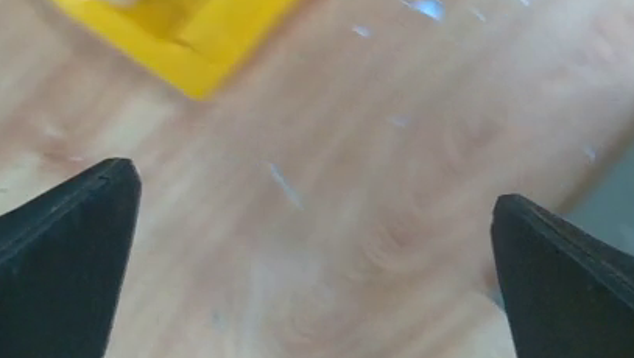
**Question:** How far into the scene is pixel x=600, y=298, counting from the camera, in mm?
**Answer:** Roughly 98 millimeters.

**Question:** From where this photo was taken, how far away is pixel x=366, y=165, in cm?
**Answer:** About 27.5 centimeters from the camera.

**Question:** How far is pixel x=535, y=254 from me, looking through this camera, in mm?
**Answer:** Close to 125 millimeters.

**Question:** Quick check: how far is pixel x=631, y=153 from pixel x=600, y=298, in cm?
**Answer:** 18.2 centimeters

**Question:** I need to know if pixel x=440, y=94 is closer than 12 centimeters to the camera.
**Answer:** no

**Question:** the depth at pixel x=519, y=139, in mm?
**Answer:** 268 millimeters, roughly.

